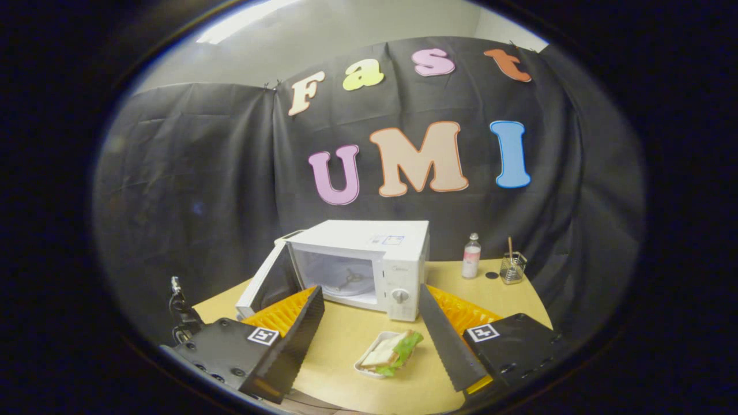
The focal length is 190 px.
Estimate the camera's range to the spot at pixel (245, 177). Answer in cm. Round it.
85 centimetres.
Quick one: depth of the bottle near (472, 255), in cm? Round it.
55 centimetres.
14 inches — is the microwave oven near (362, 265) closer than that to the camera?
No.
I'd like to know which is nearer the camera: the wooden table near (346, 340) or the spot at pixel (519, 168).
The wooden table near (346, 340).
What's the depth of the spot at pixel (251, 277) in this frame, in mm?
864 millimetres.
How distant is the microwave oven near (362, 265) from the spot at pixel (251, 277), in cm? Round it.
71 centimetres.
